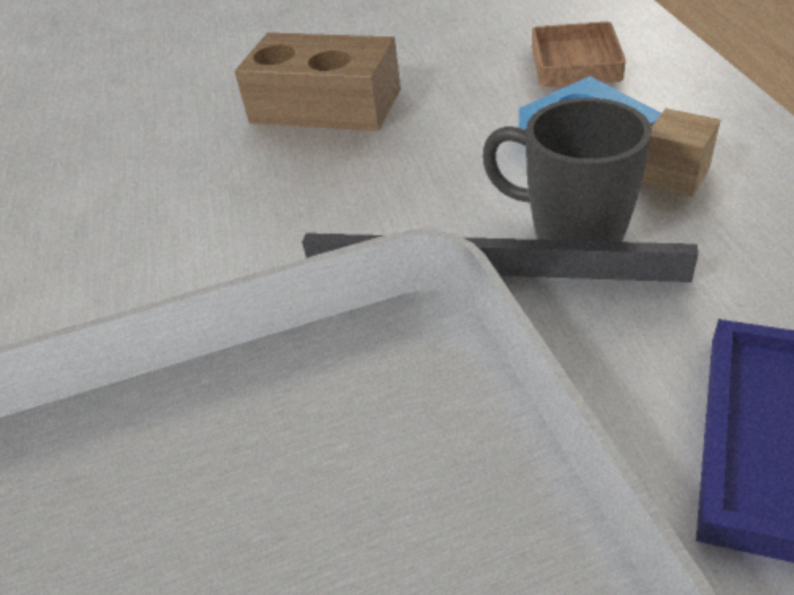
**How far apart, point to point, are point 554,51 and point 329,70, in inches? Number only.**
8.8

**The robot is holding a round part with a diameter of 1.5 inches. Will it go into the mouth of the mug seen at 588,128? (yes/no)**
yes

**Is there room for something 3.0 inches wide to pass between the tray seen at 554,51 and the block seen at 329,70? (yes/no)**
yes

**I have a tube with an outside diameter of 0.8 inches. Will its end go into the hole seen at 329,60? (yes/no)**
yes

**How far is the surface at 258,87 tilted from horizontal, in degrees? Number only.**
90

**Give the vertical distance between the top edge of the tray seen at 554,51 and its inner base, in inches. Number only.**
0.6

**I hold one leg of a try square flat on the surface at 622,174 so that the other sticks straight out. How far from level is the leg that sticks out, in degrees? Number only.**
2

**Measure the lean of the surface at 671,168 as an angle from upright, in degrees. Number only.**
0

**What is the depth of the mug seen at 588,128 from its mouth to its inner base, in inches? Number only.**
3.0

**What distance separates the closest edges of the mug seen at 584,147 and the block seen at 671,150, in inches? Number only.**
1.4

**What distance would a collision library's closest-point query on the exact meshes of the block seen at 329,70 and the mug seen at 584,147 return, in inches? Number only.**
5.8

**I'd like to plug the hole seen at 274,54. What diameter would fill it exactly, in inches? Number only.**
1.5

